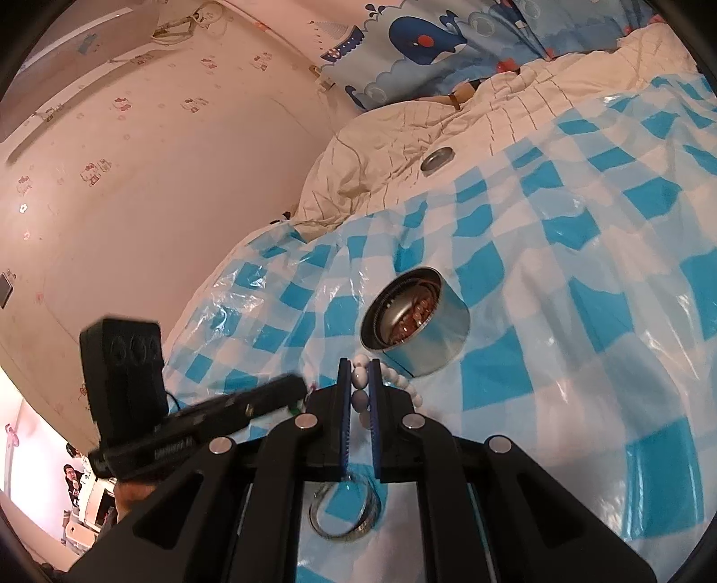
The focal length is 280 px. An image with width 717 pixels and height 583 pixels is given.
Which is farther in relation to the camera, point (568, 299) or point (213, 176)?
point (213, 176)

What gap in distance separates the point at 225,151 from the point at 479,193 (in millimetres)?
1009

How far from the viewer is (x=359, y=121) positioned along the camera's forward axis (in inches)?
36.88

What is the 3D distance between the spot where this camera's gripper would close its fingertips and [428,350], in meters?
0.114

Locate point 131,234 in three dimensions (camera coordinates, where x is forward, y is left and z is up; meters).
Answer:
(0.666, 0.757, 0.220)

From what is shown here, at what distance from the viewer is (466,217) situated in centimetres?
35.1

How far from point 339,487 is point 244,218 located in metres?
0.974

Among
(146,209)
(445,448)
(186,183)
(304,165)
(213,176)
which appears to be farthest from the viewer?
(304,165)

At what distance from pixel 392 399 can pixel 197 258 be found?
0.942 m

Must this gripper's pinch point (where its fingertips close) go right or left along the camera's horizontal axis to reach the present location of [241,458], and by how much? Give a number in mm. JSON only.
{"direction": "left", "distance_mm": 36}

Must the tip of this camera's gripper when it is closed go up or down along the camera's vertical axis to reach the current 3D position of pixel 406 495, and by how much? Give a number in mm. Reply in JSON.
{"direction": "down", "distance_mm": 97}

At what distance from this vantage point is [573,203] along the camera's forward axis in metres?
0.207

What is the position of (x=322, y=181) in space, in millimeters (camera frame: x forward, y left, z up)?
(821, 119, 382)

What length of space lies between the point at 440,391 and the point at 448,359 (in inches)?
1.22

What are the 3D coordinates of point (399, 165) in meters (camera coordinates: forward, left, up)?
(0.786, -0.126, 0.425)

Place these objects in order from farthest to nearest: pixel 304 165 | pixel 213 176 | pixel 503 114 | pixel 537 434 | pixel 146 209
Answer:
pixel 304 165 → pixel 213 176 → pixel 146 209 → pixel 503 114 → pixel 537 434

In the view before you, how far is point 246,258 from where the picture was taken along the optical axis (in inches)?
22.98

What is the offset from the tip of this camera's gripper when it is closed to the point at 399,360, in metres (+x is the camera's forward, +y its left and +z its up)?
(0.110, -0.034, -0.016)

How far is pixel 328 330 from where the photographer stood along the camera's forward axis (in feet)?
1.233

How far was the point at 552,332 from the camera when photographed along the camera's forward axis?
0.506 ft

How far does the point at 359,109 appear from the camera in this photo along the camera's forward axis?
988 mm

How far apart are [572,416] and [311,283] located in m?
0.529

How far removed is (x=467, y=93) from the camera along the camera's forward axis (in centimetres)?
69.2

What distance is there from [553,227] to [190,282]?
0.953 metres

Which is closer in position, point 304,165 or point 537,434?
point 537,434

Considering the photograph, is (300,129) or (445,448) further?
(300,129)

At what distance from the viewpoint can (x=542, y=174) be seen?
0.254 m
